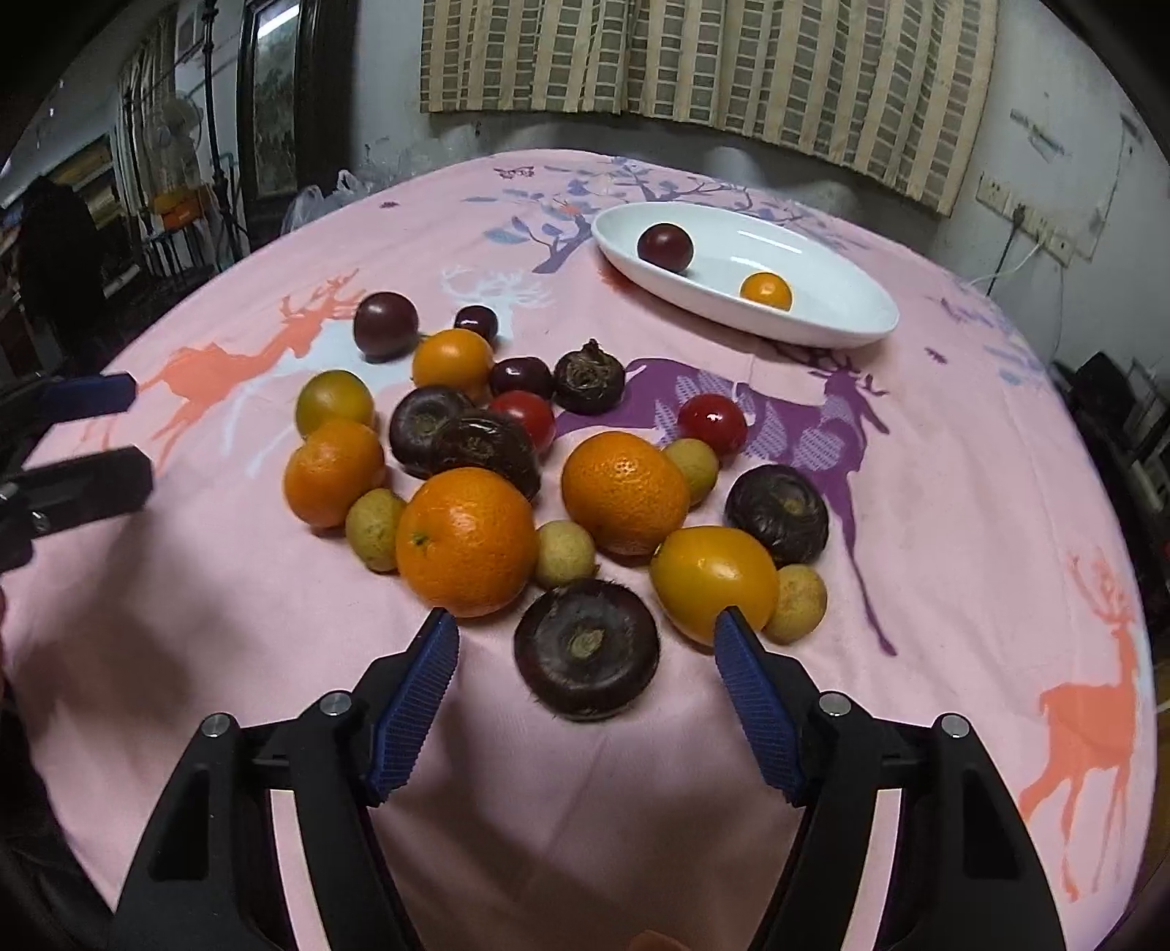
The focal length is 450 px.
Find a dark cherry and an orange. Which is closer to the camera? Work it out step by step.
Dark cherry: pixel (664, 246), depth ≈ 27.9 cm
Orange: pixel (465, 546), depth ≈ 11.7 cm
Compare the depths: 11.7 < 27.9
Closer: orange
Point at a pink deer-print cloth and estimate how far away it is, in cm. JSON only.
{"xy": [221, 612], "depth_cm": 12.8}
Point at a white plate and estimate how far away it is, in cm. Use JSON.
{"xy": [839, 305], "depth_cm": 31.4}
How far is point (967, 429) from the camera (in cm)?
23.4
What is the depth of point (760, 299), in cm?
25.1
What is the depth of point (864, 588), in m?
0.154
